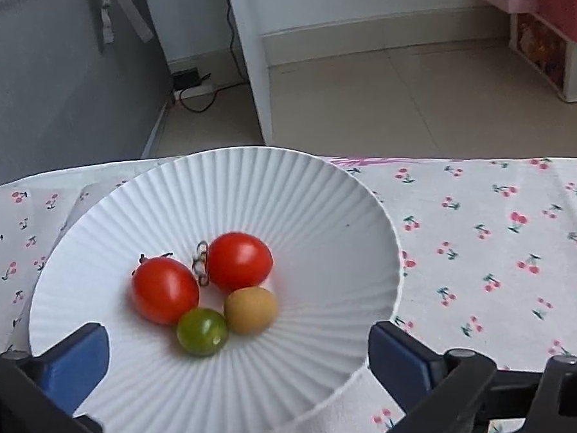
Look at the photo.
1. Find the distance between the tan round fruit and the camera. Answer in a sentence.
Looking through the camera, the tan round fruit is about 9.8 in away.
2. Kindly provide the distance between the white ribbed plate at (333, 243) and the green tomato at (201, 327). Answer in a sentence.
The actual distance between the white ribbed plate at (333, 243) and the green tomato at (201, 327) is close to 3.5 in.
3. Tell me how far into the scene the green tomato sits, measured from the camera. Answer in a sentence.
The camera's distance to the green tomato comes out to 9.7 in.
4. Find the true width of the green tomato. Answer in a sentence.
For the green tomato, the width is 1.1 in.
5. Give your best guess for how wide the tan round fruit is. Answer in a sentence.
The true width of the tan round fruit is 1.1 in.
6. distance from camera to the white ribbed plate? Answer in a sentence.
The estimated depth of the white ribbed plate from the camera is 10.7 in.
